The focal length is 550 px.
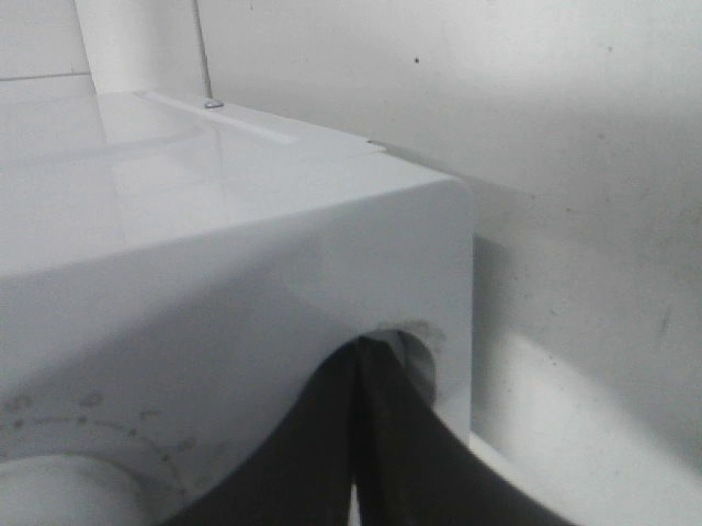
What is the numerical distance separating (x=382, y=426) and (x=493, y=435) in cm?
9.3

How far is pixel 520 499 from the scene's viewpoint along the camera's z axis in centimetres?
6.4

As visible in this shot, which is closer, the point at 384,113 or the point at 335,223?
the point at 335,223

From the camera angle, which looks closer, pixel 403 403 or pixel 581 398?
pixel 403 403

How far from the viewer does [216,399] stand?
0.096 metres

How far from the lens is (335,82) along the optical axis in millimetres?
202

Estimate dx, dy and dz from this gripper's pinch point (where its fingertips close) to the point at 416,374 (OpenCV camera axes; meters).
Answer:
(0.015, -0.001, 0.005)

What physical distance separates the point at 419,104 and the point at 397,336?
0.075 meters

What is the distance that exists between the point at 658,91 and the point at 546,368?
0.237 ft

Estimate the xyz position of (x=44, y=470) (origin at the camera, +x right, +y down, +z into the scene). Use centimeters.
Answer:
(-4.6, 3.4, 8.2)

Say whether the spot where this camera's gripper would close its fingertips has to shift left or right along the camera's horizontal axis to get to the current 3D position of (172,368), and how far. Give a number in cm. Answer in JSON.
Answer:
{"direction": "left", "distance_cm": 3.0}

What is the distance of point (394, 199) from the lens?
0.363ft

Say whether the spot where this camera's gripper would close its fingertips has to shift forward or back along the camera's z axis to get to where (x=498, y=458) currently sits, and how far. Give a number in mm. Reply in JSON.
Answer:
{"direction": "forward", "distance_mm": 43}

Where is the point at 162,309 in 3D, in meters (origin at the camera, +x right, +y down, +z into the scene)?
(-0.031, 0.011, 0.089)

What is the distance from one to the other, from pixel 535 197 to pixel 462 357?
0.042 metres

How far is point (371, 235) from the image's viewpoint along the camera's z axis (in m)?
0.108

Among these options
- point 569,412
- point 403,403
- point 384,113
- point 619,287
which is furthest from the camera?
point 384,113

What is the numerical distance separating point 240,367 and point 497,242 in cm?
7.8

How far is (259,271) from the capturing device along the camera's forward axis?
0.318ft

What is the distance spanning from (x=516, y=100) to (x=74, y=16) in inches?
33.62

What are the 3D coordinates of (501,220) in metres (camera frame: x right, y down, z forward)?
(0.039, -0.005, 0.142)

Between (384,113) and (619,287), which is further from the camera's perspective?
(384,113)

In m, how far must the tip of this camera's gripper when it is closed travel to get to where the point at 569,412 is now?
0.057

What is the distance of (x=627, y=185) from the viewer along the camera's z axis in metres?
0.109

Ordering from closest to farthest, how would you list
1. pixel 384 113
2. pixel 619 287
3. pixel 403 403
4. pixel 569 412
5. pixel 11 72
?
pixel 403 403, pixel 619 287, pixel 569 412, pixel 384 113, pixel 11 72

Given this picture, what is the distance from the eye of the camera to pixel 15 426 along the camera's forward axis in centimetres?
8.2

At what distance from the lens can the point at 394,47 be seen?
167mm
